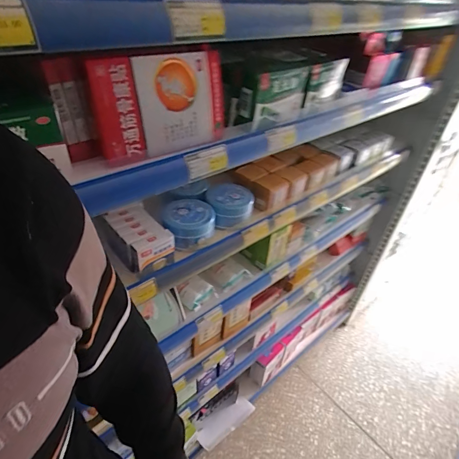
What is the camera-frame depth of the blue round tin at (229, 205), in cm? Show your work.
Opposite edges: (205, 200), (254, 200)
True size across the view: about 9.6 cm
Size in the image = 254 - 205 = 49 px
Focal length: about 330 px
Depth = focal length * true size / size in the image = 330 * 9.6 / 49 = 64.7 cm
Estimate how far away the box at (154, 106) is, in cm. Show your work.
Opposite edges: (92, 106), (224, 106)
True size across the view: about 16.4 cm
Size in the image = 224 - 92 = 132 px
Depth = focal length * true size / size in the image = 330 * 16.4 / 132 = 41.0 cm
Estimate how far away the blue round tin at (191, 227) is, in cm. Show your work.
Opposite edges: (161, 221), (216, 221)
True size across the view: about 9.9 cm
Size in the image = 216 - 161 = 55 px
Depth = focal length * true size / size in the image = 330 * 9.9 / 55 = 59.4 cm
